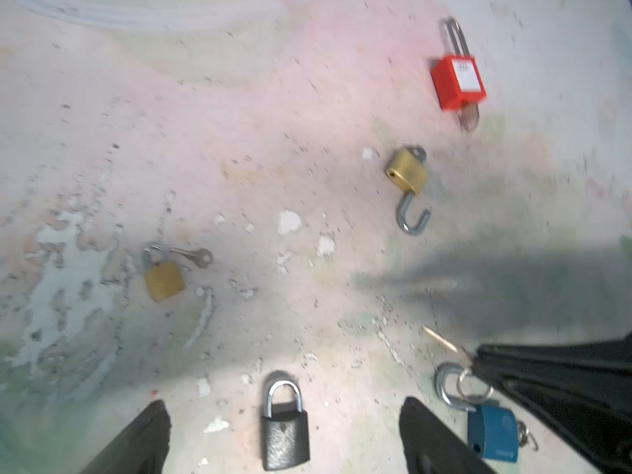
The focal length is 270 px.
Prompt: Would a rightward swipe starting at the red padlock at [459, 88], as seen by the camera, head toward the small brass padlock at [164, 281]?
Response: no

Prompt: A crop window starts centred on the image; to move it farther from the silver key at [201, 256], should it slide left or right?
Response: right

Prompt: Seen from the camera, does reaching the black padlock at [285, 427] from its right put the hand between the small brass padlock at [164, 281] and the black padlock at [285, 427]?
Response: no

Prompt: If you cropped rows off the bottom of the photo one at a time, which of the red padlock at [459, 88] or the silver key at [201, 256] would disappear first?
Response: the silver key

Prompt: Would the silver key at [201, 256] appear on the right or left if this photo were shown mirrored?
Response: right

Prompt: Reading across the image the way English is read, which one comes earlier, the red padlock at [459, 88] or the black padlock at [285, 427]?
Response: the black padlock

